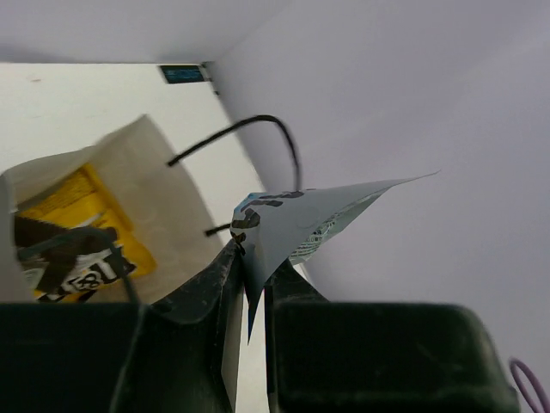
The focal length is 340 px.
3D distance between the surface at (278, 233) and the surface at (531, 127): 558 mm
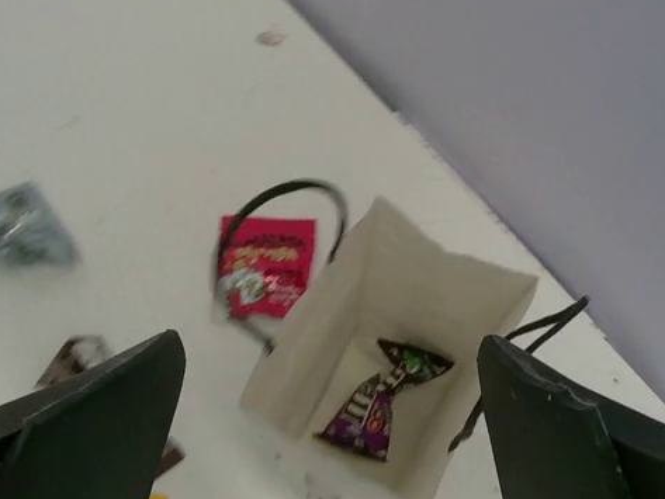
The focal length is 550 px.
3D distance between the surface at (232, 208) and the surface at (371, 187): 139 mm
